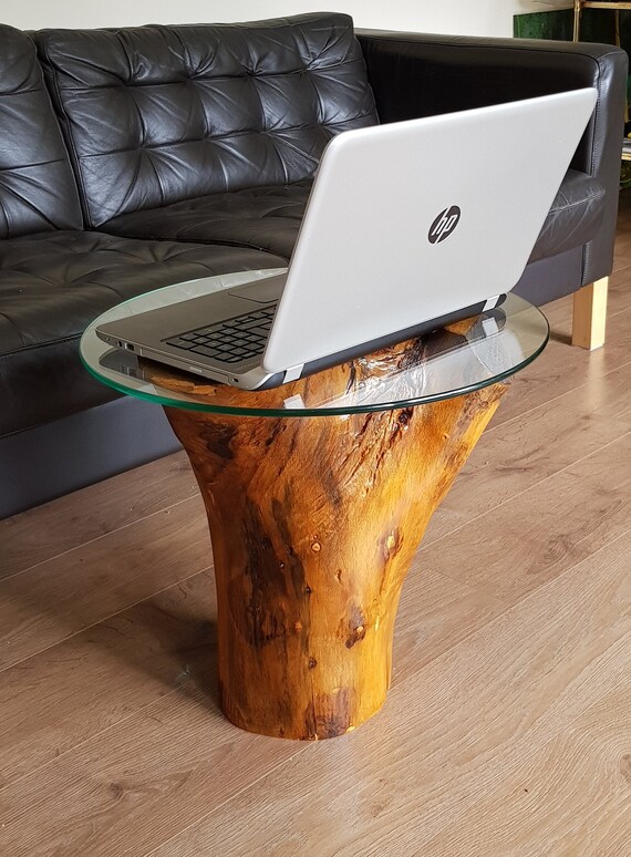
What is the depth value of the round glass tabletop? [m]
Roughly 1.63 meters
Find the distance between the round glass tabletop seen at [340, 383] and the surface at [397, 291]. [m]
Roughly 0.11 meters
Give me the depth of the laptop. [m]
Roughly 1.54 meters
